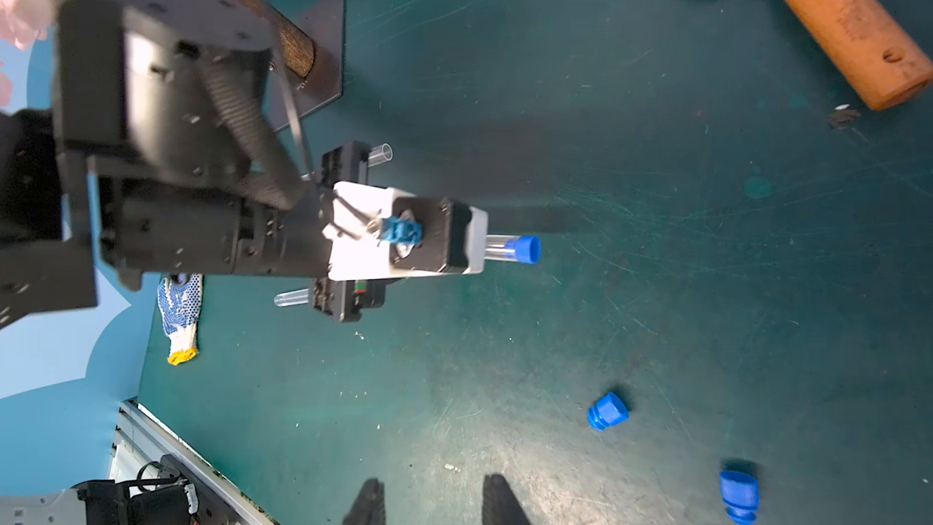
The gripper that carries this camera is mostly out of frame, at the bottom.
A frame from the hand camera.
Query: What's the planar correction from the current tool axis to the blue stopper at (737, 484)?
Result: Right by 15.7 centimeters and down by 8.2 centimeters
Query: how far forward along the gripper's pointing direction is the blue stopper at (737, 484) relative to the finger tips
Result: 7.0 centimeters
